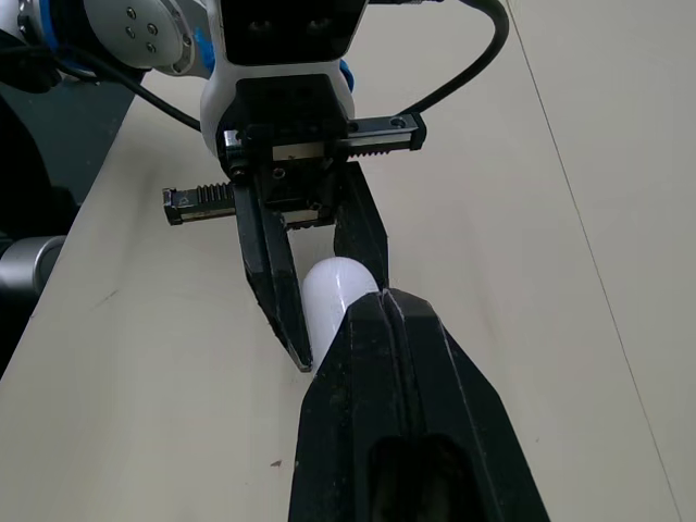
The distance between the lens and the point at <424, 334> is 7 centimeters.
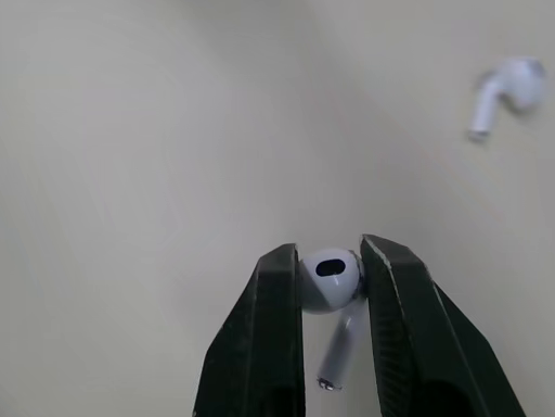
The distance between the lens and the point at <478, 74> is 14 centimeters.
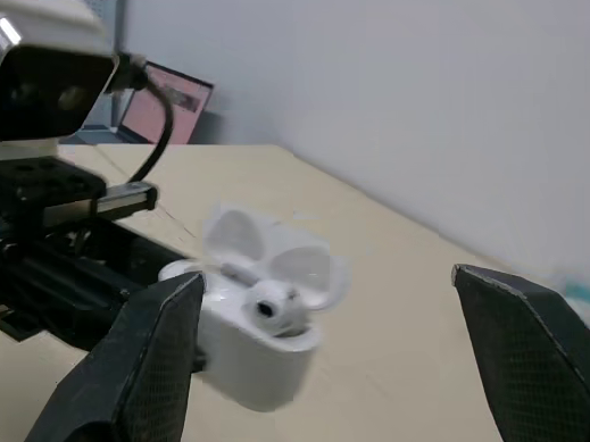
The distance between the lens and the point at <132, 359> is 6 centimeters.
